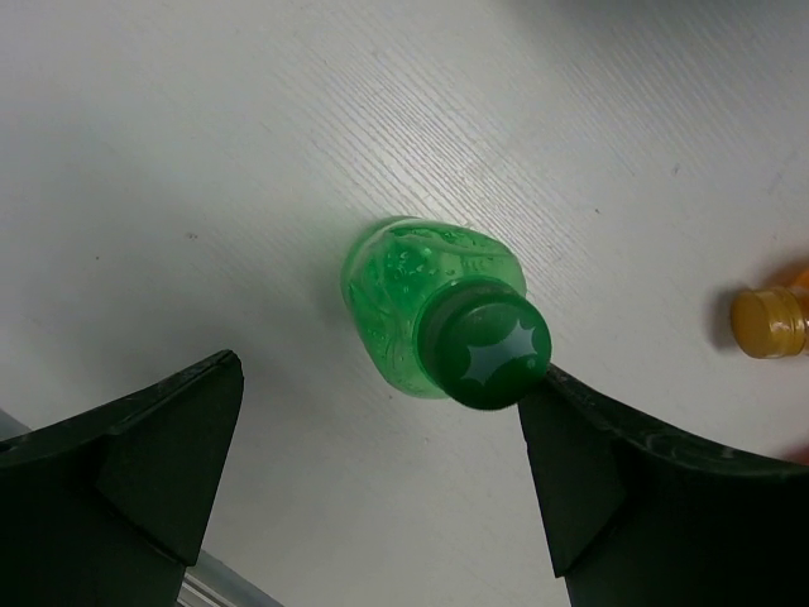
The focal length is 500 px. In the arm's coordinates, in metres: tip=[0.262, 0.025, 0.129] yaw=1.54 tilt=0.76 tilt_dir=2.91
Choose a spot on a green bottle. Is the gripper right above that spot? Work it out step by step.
Green bottle: pixel (464, 309)
Going straight down, the gripper lands at: (346, 308)
Gap right in the image ≈ 0.014 m
Gap up in the image ≈ 0.021 m
Image right, in the arm's axes = (cos(yaw), sin(yaw)) = (cos(1.54), sin(1.54)) = (0.031, 1.000)
Image up, in the arm's axes = (-sin(yaw), cos(yaw)) = (-1.000, 0.031)
Move = gap right · image right + gap up · image up = 0.014 · (0.031, 1.000) + 0.021 · (-1.000, 0.031) = (-0.021, 0.015) m
Target = tip + move = (0.262, 0.025) + (-0.021, 0.015) = (0.241, 0.040) m
Length of the move = √((-0.021)² + 0.015²) = 0.026 m
Lined up (within 0.02 m)? 0.026 ≥ 0.02, so no
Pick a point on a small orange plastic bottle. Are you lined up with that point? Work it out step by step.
Small orange plastic bottle: pixel (767, 316)
Going straight down, the gripper lands at: (346, 308)
Gap right in the image ≈ 0.224 m
Gap up in the image ≈ -0.006 m
Image right, in the arm's axes = (cos(yaw), sin(yaw)) = (cos(1.54), sin(1.54)) = (0.031, 1.000)
Image up, in the arm's axes = (-sin(yaw), cos(yaw)) = (-1.000, 0.031)
Move = gap right · image right + gap up · image up = 0.224 · (0.031, 1.000) + (-0.006) · (-1.000, 0.031) = (0.013, 0.224) m
Target = tip + move = (0.262, 0.025) + (0.013, 0.224) = (0.275, 0.249) m
Length of the move = √(0.013² + 0.224²) = 0.224 m
Lined up (within 0.02 m)? 0.224 ≥ 0.02, so no
